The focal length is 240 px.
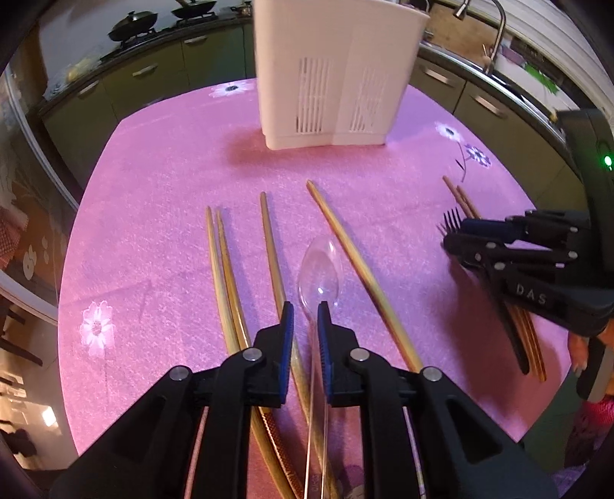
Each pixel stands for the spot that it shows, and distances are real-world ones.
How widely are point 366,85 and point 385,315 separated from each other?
185 mm

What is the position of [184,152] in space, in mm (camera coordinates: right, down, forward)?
(-127, -105, 212)

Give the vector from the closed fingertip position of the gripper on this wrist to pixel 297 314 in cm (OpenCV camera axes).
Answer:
(-0.4, 0.3, 0.9)

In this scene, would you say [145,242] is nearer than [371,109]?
Yes

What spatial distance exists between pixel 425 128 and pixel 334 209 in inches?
8.84

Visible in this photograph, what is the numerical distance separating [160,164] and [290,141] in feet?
0.454

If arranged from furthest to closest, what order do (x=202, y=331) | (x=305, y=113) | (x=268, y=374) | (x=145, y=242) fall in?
1. (x=305, y=113)
2. (x=145, y=242)
3. (x=202, y=331)
4. (x=268, y=374)

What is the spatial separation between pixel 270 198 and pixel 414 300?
132 mm

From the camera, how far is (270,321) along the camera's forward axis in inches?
5.34

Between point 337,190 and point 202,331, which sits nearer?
point 202,331

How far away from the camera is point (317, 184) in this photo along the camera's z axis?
0.194 m

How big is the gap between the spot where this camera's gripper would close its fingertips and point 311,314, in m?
0.009

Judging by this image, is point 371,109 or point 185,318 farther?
point 371,109

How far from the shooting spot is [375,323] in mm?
139

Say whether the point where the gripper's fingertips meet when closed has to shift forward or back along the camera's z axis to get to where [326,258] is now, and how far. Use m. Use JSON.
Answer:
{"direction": "forward", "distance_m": 0.025}

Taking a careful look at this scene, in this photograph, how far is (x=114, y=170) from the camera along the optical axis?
20.0 cm

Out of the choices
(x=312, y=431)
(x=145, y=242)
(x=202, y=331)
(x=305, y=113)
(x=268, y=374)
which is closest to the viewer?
(x=268, y=374)

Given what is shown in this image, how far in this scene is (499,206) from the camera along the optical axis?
0.207 m

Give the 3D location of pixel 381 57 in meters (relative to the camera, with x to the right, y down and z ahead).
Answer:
(0.063, -0.159, 0.136)

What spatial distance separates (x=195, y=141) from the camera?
0.223 m

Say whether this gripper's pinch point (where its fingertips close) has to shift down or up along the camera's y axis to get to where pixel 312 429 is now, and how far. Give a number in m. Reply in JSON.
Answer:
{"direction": "down", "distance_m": 0.063}

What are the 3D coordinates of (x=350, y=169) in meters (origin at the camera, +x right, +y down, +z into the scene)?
(0.043, -0.077, 0.207)

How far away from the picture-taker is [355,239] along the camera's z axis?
16.8 cm

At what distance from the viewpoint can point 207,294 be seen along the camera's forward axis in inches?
5.56

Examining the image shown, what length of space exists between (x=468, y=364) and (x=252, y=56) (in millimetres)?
1636

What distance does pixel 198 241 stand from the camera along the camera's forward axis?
0.525 ft

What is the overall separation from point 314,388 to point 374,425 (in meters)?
0.079
